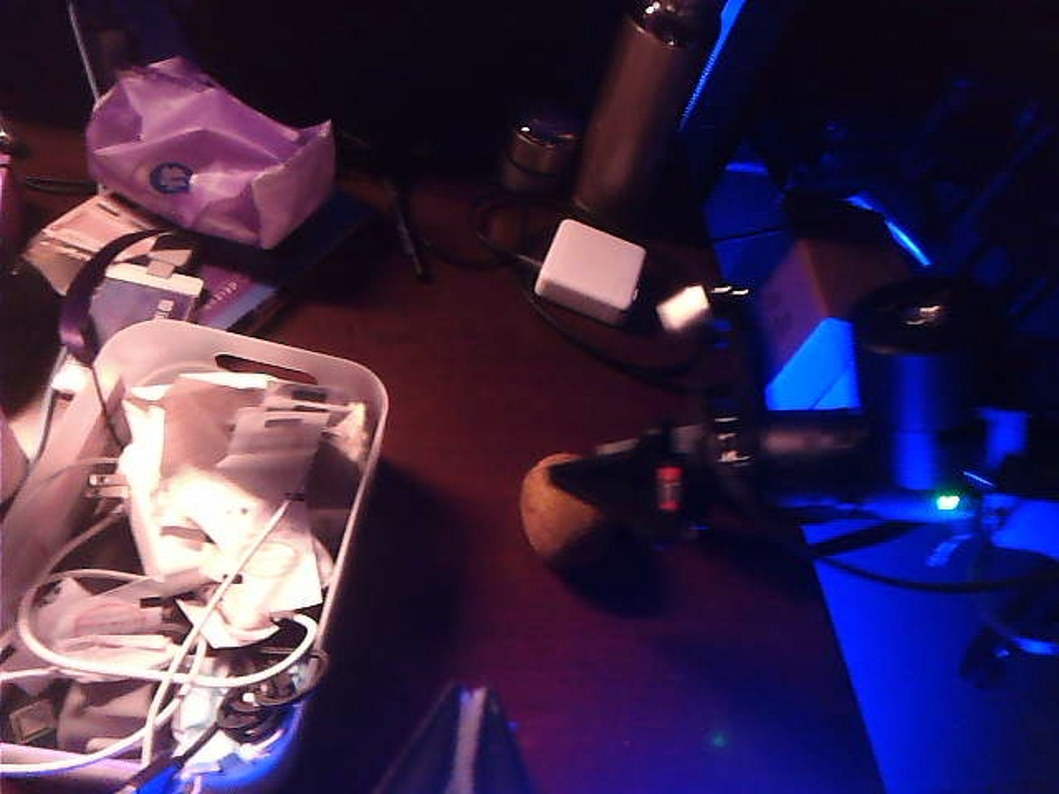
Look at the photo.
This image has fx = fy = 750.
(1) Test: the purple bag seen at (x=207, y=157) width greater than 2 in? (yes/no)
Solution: Yes.
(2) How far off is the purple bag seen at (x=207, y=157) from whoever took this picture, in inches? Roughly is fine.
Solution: Roughly 20 in.
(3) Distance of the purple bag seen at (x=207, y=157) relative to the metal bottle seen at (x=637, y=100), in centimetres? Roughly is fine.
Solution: About 32 cm, straight-line.
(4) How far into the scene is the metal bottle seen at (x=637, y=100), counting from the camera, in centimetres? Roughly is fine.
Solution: It's about 59 cm away.
